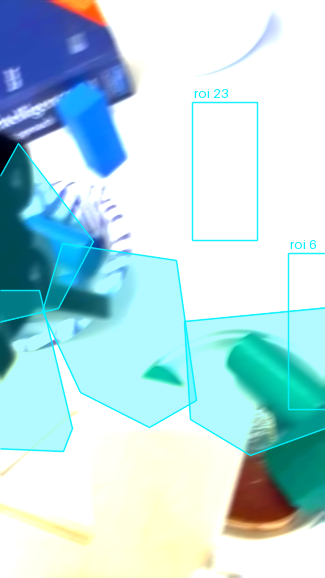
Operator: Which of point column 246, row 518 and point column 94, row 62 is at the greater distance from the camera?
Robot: point column 94, row 62
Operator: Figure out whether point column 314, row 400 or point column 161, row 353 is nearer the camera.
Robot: point column 314, row 400
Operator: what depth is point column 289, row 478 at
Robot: 23 centimeters
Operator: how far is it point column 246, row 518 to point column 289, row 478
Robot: 3 centimeters
